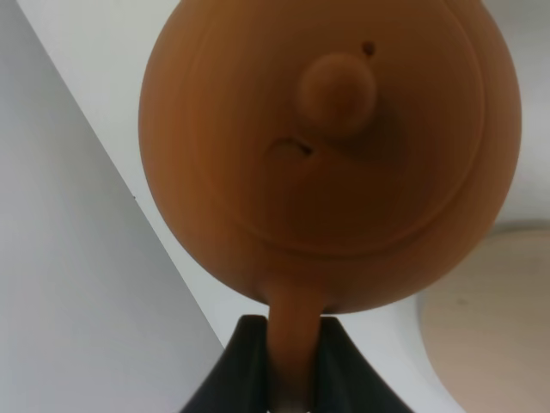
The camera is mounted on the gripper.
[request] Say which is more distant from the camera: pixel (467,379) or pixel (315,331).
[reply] pixel (467,379)
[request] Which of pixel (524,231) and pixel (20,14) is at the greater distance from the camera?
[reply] pixel (20,14)
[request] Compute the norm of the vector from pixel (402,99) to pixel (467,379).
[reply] 19.1 cm
